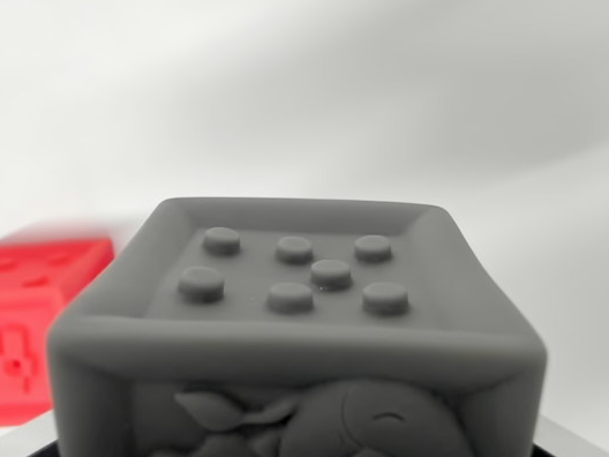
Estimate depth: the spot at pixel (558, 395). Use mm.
about 271 mm

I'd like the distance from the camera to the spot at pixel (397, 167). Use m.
about 0.238 m

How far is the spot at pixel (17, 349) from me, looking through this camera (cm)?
about 21.4 cm

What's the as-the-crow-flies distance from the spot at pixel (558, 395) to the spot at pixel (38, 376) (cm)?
about 22.2 cm

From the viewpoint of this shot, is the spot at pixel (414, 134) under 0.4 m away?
yes

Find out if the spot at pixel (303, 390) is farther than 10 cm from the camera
no

